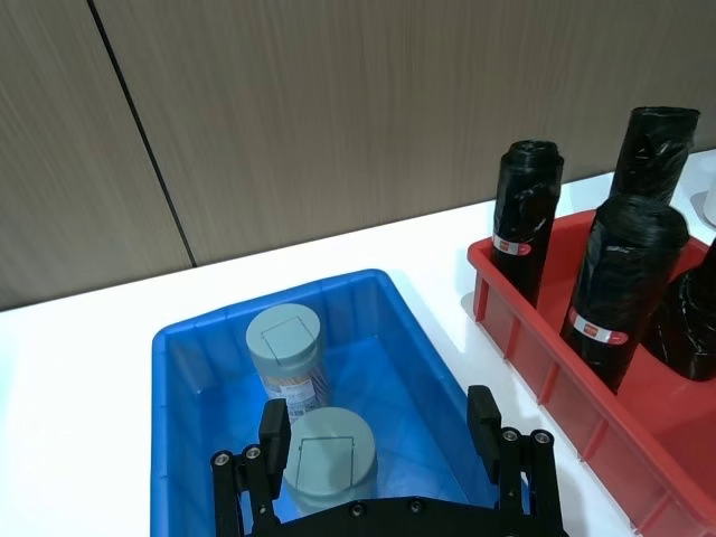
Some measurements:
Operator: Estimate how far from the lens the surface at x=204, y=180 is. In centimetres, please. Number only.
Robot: 42.8
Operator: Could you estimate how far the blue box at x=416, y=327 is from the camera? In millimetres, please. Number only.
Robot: 293
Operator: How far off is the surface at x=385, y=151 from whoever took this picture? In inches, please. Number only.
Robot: 18.5
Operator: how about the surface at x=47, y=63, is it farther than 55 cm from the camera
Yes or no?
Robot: No
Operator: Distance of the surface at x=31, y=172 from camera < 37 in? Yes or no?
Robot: Yes
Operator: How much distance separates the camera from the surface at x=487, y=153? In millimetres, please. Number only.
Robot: 512
